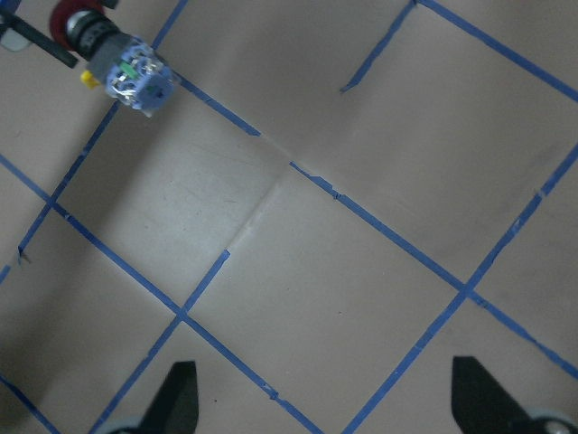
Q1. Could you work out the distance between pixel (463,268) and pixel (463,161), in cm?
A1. Approximately 12 cm

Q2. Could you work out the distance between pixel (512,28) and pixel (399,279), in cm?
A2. Approximately 31 cm

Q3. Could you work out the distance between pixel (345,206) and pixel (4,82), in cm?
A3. Approximately 51 cm

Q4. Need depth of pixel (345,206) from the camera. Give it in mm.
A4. Approximately 497 mm

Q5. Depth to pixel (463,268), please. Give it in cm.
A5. Approximately 47 cm

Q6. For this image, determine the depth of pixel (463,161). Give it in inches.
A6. Approximately 19 in

